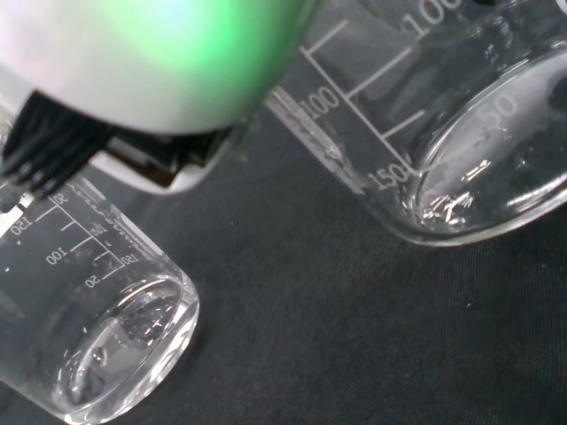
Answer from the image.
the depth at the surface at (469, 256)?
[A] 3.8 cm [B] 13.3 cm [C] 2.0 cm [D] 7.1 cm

[B]

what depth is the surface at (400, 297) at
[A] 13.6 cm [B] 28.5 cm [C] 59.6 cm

[A]

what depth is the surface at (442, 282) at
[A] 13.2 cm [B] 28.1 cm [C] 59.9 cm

[A]

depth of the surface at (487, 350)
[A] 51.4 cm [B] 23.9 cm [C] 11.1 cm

[C]

